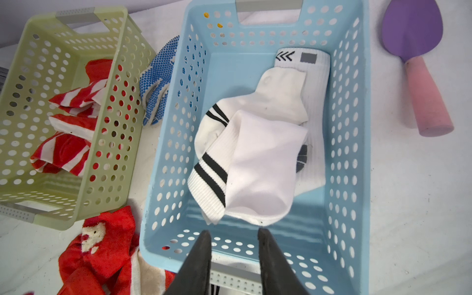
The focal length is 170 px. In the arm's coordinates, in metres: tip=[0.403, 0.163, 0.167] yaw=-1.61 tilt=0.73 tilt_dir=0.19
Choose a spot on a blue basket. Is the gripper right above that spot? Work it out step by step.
Blue basket: at (322, 234)
Spot straight below the gripper: (248, 217)
Offset right in the image ≈ 0.086 m
Offset up in the image ≈ -0.027 m
Image right, in the arm's axes = (cos(yaw), sin(yaw)) = (cos(-1.61), sin(-1.61)) = (-0.039, -0.999)
Image up, in the arm's axes = (-sin(yaw), cos(yaw)) = (0.999, -0.039)
Move = offset right × image right + offset up × image up = 0.086 × (-0.039, -0.999) + (-0.027) × (0.999, -0.039) = (-0.030, -0.085) m
Target = tip + move = (0.403, 0.163) + (-0.030, -0.085) = (0.373, 0.078) m
Distance to move = √((-0.030)² + (-0.085)²) = 0.090 m
Lined up (within 0.02 m)? 0.090 ≥ 0.02, so no
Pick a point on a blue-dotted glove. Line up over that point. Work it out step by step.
Blue-dotted glove: at (154, 80)
Spot straight below the gripper: (248, 217)
Offset right in the image ≈ -0.165 m
Offset up in the image ≈ 0.193 m
Image right, in the arm's axes = (cos(yaw), sin(yaw)) = (cos(-1.61), sin(-1.61)) = (-0.039, -0.999)
Image up, in the arm's axes = (-sin(yaw), cos(yaw)) = (0.999, -0.039)
Move = offset right × image right + offset up × image up = -0.165 × (-0.039, -0.999) + 0.193 × (0.999, -0.039) = (0.199, 0.157) m
Target = tip + move = (0.403, 0.163) + (0.199, 0.157) = (0.602, 0.320) m
Distance to move = √(0.199² + 0.157²) = 0.253 m
Lined up to begin with (within 0.02 m)? 0.253 ≥ 0.02, so no
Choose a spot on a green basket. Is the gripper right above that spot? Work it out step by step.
Green basket: at (43, 199)
Spot straight below the gripper: (248, 217)
Offset right in the image ≈ -0.330 m
Offset up in the image ≈ 0.007 m
Image right, in the arm's axes = (cos(yaw), sin(yaw)) = (cos(-1.61), sin(-1.61)) = (-0.039, -0.999)
Image up, in the arm's axes = (-sin(yaw), cos(yaw)) = (0.999, -0.039)
Move = offset right × image right + offset up × image up = -0.330 × (-0.039, -0.999) + 0.007 × (0.999, -0.039) = (0.020, 0.329) m
Target = tip + move = (0.403, 0.163) + (0.020, 0.329) = (0.423, 0.492) m
Distance to move = √(0.020² + 0.329²) = 0.330 m
Lined up (within 0.02 m)? 0.330 ≥ 0.02, so no
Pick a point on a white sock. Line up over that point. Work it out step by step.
White sock: at (308, 60)
Spot straight below the gripper: (248, 217)
Offset right in the image ≈ 0.084 m
Offset up in the image ≈ 0.194 m
Image right, in the arm's axes = (cos(yaw), sin(yaw)) = (cos(-1.61), sin(-1.61)) = (-0.039, -0.999)
Image up, in the arm's axes = (-sin(yaw), cos(yaw)) = (0.999, -0.039)
Move = offset right × image right + offset up × image up = 0.084 × (-0.039, -0.999) + 0.194 × (0.999, -0.039) = (0.191, -0.091) m
Target = tip + move = (0.403, 0.163) + (0.191, -0.091) = (0.594, 0.072) m
Distance to move = √(0.191² + (-0.091)²) = 0.212 m
Lined up to begin with (within 0.02 m)? 0.212 ≥ 0.02, so no
